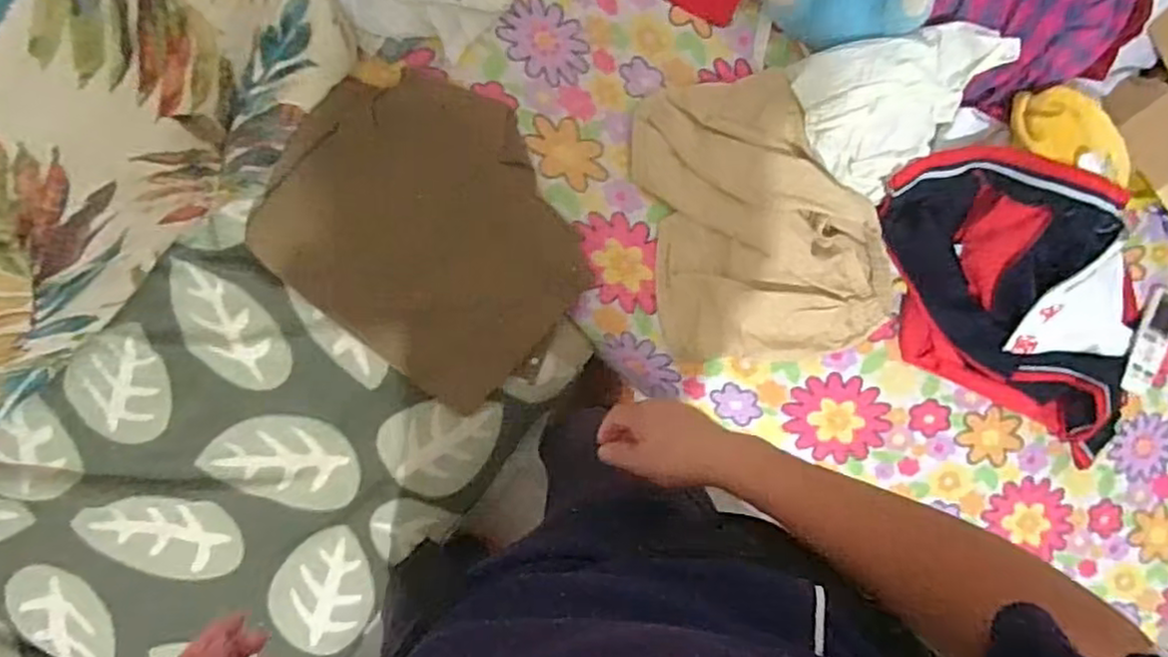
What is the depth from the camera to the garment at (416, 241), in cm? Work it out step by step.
Edges: (305, 116), (567, 320)
Real span parallel to the image plane ≈ 41.6 cm
Span in the image = √((567 - 305)² + (320 - 116)²) = 332 px
Focal length ≈ 690 px
Distance from the camera = focal length · real span / span in the image = 690 · 41.6 / 332 = 86.5 cm
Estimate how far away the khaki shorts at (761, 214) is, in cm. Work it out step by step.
Edges: (734, 81), (786, 357)
Real span parallel to the image plane ≈ 36.6 cm
Span in the image = √((786 - 734)² + (357 - 81)²) = 281 px
Distance from the camera = focal length · real span / span in the image = 690 · 36.6 / 281 = 89.9 cm
